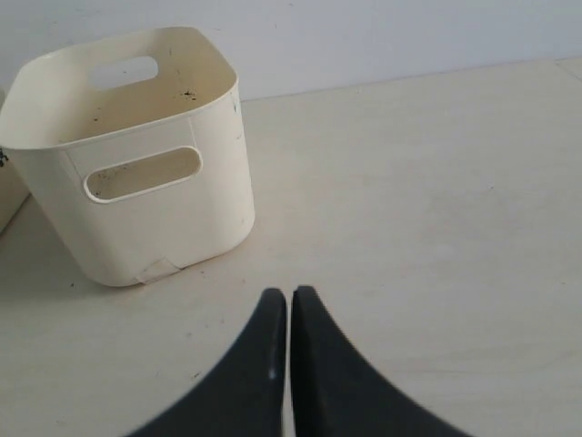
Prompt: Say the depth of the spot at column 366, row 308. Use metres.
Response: 0.33

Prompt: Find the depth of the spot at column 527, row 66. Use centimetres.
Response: 64

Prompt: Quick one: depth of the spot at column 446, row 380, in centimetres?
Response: 28

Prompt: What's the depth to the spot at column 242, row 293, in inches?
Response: 14

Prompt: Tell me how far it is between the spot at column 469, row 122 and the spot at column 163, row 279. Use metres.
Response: 0.39

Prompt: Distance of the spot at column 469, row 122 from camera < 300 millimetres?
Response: No

